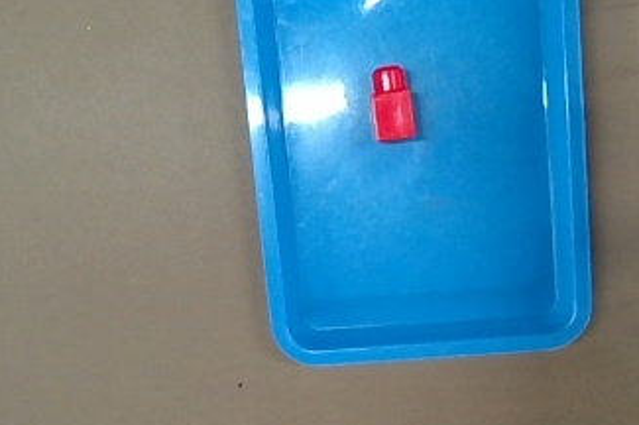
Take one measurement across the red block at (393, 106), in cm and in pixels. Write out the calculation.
Actual size ≈ 6.1 cm
Opposite edges: (390, 65), (396, 141)
Size in the image = √((396 − 390)² + (141 − 65)²) = 76 px
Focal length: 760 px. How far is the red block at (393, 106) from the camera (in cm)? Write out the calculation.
Depth = focal length × actual size / size in the image = 760 × 6.1 / 76 = 61.0 cm
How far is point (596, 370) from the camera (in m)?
0.659
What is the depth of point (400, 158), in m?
0.634
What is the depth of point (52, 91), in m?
0.631
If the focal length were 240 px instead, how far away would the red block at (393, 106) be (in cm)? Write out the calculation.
Depth = focal length × actual size / size in the image = 240 × 6.1 / 76 = 19.3 cm
